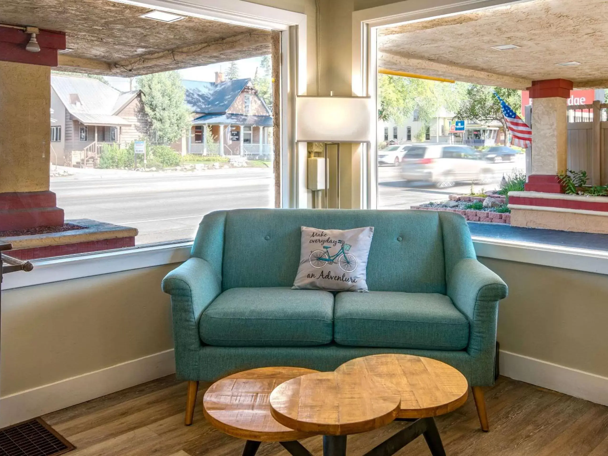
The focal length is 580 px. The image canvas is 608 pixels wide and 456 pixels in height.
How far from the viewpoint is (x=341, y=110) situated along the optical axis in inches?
139

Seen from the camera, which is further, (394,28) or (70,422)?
(394,28)

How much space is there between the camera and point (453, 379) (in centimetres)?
203

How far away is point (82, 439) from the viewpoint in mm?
2575

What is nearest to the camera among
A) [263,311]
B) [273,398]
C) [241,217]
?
[273,398]

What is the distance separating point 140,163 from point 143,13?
806mm

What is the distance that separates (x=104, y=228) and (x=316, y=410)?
1.87 metres

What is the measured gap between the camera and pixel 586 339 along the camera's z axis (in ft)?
9.72

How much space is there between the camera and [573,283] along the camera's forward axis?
9.83 ft

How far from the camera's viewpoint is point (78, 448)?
8.19 feet

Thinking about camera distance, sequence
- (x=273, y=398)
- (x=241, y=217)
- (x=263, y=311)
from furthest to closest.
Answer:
(x=241, y=217) → (x=263, y=311) → (x=273, y=398)

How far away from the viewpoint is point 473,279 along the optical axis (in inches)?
106

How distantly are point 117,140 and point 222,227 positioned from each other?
0.74 meters

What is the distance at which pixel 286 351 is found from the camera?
2.70 metres

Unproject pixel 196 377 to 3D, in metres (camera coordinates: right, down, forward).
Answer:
(-0.50, 0.70, 2.72)

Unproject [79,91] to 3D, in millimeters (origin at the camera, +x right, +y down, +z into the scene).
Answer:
(-1150, -699, 2987)

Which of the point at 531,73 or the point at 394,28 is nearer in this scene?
the point at 531,73

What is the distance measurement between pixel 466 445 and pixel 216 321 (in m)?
1.23

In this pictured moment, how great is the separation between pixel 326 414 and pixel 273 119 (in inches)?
99.0

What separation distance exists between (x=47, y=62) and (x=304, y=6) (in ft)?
5.55

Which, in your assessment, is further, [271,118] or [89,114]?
[271,118]

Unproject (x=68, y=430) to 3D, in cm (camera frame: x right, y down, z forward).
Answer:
(-108, 93, 268)

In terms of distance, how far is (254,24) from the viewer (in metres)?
3.62
